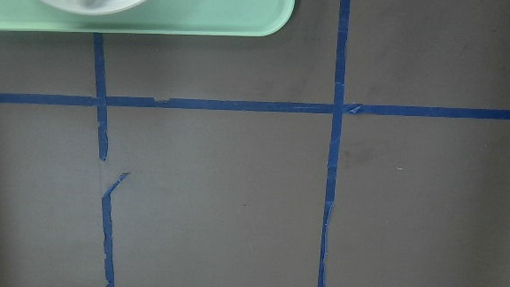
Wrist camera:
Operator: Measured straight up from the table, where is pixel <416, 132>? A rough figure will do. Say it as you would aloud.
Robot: zero centimetres
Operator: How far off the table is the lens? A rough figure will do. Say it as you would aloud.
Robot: forty-two centimetres
